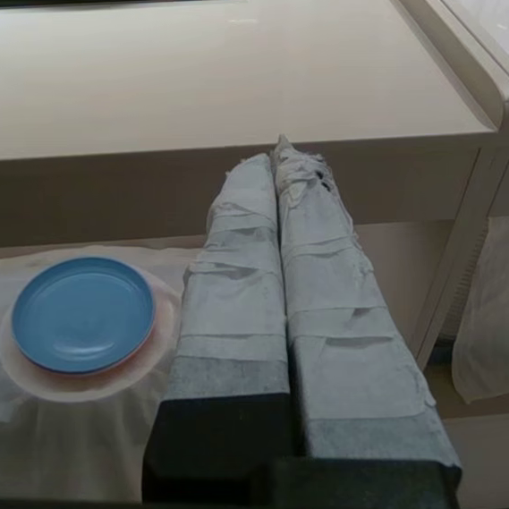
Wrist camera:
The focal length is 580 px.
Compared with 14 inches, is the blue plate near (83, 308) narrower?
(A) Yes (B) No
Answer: A
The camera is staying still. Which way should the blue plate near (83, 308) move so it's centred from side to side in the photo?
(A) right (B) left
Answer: A
